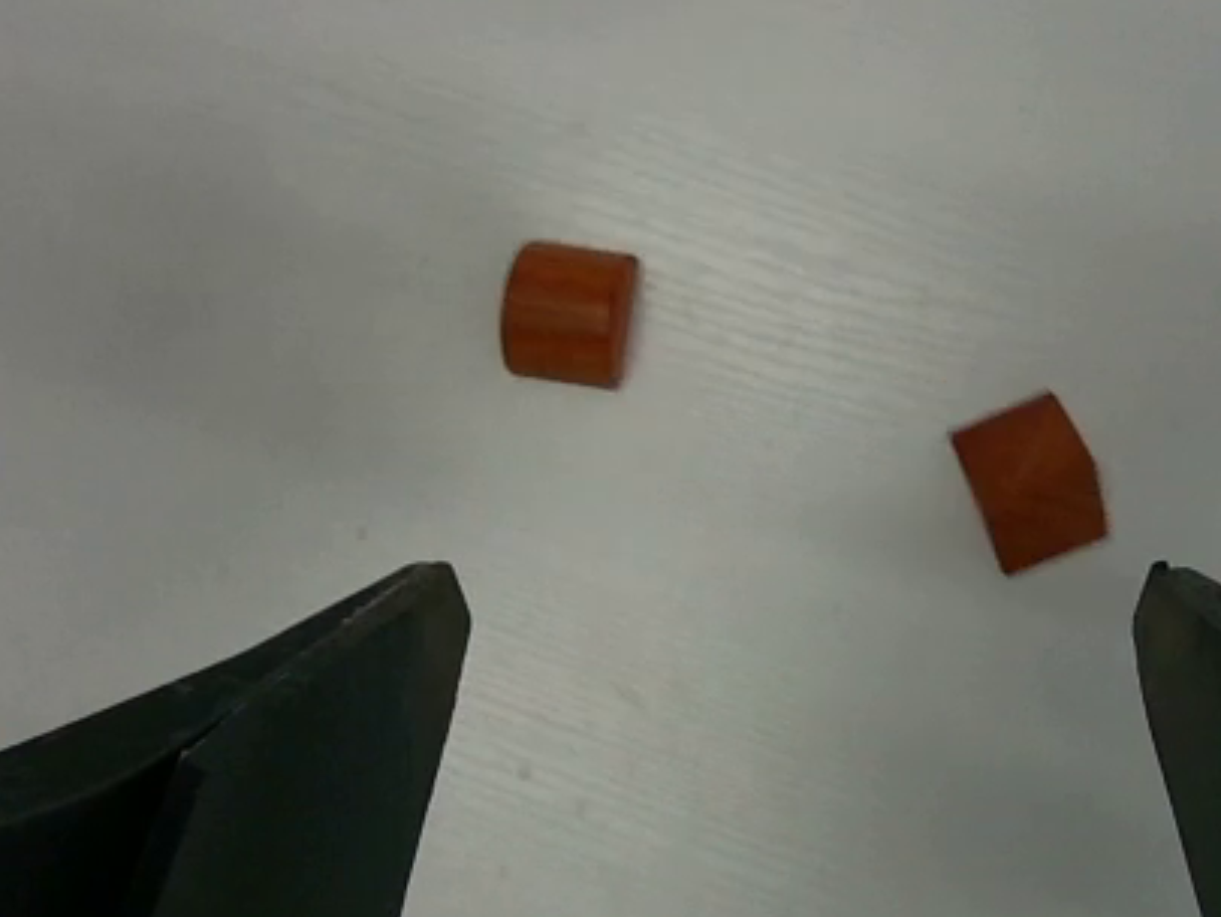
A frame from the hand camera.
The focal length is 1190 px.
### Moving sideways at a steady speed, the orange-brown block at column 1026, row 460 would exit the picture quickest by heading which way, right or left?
right

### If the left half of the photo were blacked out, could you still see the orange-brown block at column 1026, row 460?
yes

